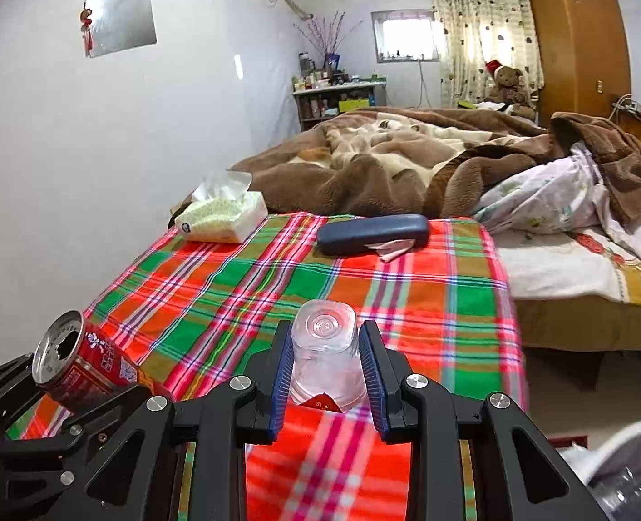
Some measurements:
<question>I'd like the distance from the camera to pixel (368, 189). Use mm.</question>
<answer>Roughly 521 mm from the viewpoint.</answer>
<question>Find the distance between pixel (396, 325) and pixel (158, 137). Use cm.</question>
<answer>roughly 135.2 cm</answer>
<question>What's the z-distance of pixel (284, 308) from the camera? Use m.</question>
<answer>0.288 m or so.</answer>
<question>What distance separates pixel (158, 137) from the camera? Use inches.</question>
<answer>Roughly 42.6 in.</answer>
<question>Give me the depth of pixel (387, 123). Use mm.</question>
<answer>Looks like 1197 mm.</answer>
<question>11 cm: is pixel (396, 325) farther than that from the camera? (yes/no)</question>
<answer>Yes.</answer>
